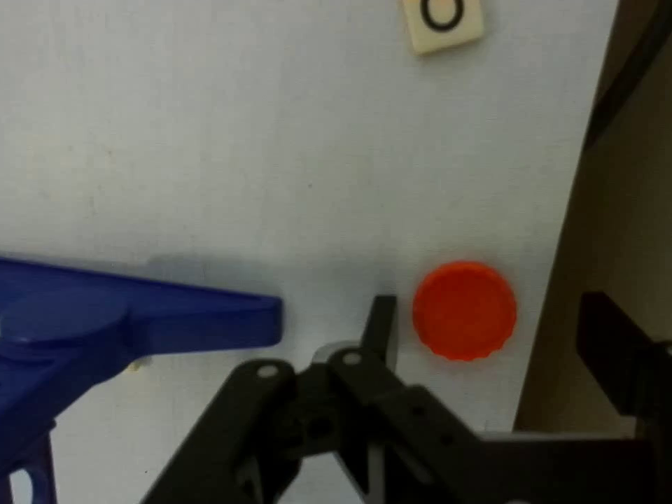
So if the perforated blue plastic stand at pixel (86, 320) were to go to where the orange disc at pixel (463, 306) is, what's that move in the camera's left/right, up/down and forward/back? Right: 10.1 centimetres; up: 0.1 centimetres; forward: 2.1 centimetres.
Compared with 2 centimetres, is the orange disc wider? Yes.
